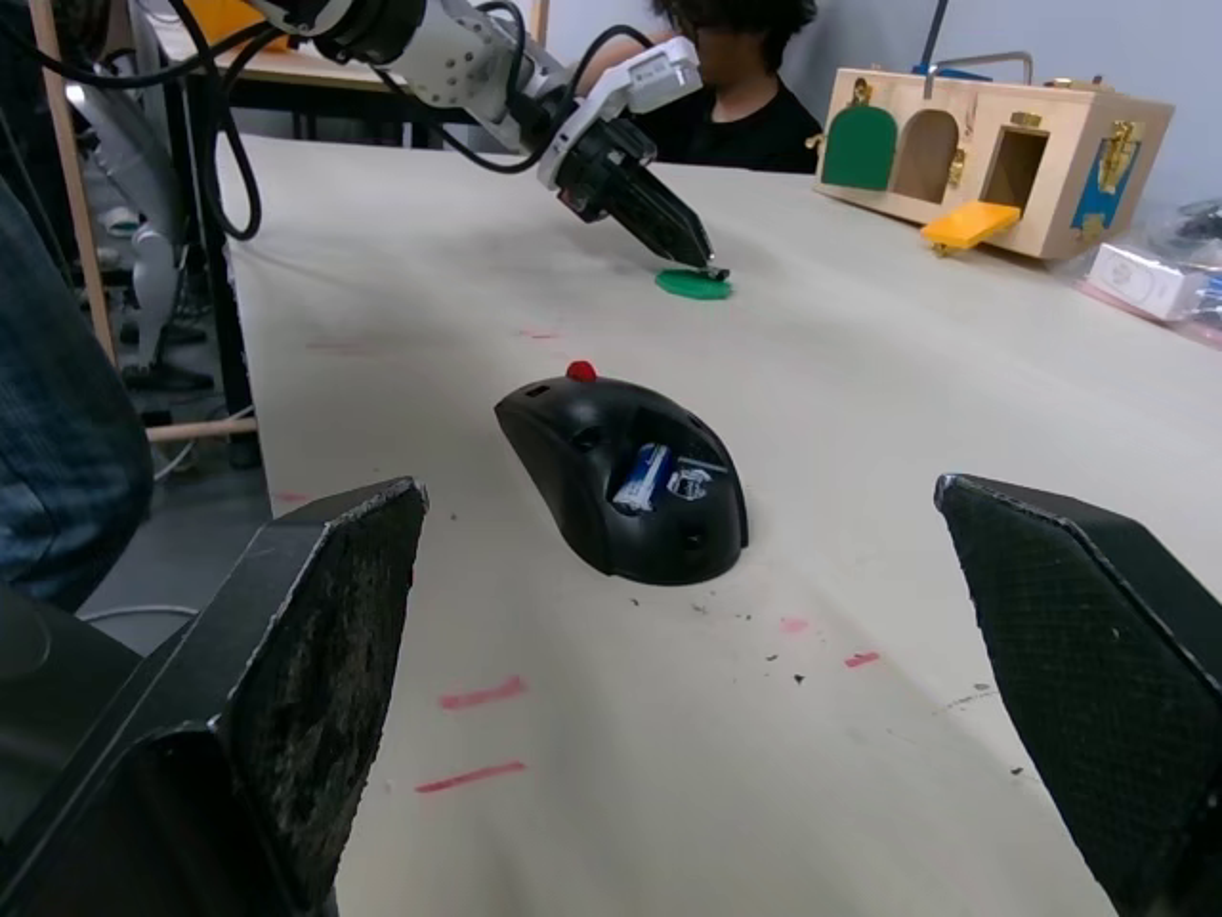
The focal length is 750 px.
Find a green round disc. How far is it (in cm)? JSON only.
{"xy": [690, 285], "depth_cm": 46.3}
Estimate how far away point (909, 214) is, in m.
0.77
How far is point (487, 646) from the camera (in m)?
0.18
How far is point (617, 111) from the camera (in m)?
0.45
